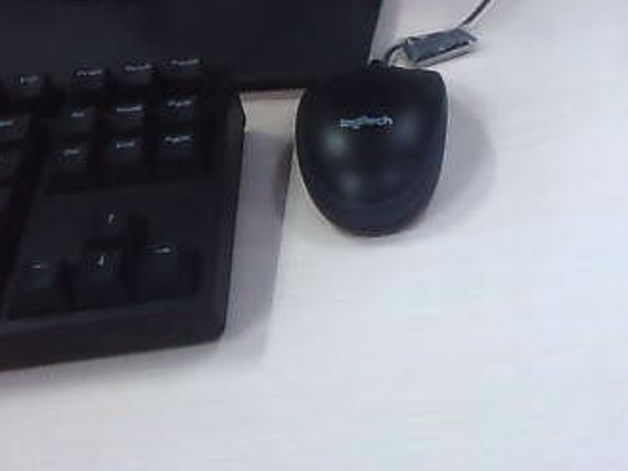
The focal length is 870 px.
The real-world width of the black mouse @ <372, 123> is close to 0.057 meters.
